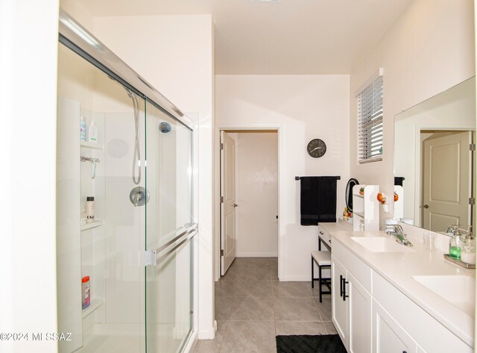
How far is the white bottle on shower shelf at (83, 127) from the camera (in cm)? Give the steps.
Opposite edges: (83, 116), (83, 140)
True size ≈ 14.7 cm
Size in the image = 140 − 116 = 24 px
Focal length ≈ 240 px
Distance from the camera = focal length × true size / size in the image = 240 × 14.7 / 24 = 147.0 cm
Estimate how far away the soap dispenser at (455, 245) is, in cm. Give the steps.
Opposite edges: (457, 227), (457, 259)
True size ≈ 18.3 cm
Size in the image = 259 − 227 = 32 px
Distance from the camera = focal length × true size / size in the image = 240 × 18.3 / 32 = 137.2 cm
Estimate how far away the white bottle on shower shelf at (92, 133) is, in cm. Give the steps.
Opposite edges: (92, 120), (92, 142)
True size ≈ 13.9 cm
Size in the image = 142 − 120 = 22 px
Distance from the camera = focal length × true size / size in the image = 240 × 13.9 / 22 = 151.6 cm
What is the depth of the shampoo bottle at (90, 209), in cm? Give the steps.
Opposite edges: (90, 196), (90, 222)
True size ≈ 15.6 cm
Size in the image = 222 − 196 = 26 px
Distance from the camera = focal length × true size / size in the image = 240 × 15.6 / 26 = 144.0 cm
